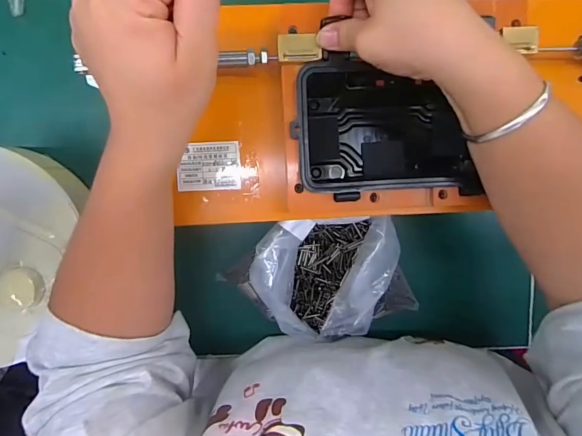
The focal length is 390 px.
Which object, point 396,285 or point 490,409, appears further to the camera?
point 396,285

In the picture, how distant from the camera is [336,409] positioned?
0.282 metres

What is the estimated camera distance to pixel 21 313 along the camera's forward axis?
35.2 cm

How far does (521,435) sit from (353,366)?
0.119m

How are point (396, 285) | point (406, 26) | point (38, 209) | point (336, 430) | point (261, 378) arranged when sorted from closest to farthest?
point (406, 26)
point (336, 430)
point (261, 378)
point (38, 209)
point (396, 285)

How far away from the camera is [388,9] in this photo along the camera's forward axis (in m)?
0.233

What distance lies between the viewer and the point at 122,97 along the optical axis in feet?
0.678

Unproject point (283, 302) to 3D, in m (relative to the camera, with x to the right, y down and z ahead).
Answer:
(-0.007, 0.081, 0.373)

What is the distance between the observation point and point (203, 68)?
0.668 feet

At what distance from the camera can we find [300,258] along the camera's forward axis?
0.392 meters

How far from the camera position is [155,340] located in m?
0.318

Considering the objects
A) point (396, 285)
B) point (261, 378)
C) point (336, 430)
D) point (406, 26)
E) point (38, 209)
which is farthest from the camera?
point (396, 285)

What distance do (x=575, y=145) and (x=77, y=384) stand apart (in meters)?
0.355

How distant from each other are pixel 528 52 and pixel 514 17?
0.030 meters

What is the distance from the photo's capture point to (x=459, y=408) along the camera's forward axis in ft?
0.900

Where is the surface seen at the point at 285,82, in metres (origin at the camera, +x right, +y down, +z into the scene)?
(-0.004, -0.105, 0.301)

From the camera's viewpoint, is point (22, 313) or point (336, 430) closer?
point (336, 430)

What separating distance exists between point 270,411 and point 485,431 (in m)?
0.148

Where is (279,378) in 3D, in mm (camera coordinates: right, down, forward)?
(-9, 129, 312)

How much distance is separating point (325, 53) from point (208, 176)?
0.445 ft

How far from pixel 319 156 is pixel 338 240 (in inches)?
3.44

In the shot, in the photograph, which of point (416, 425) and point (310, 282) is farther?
point (310, 282)

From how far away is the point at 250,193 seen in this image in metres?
0.332
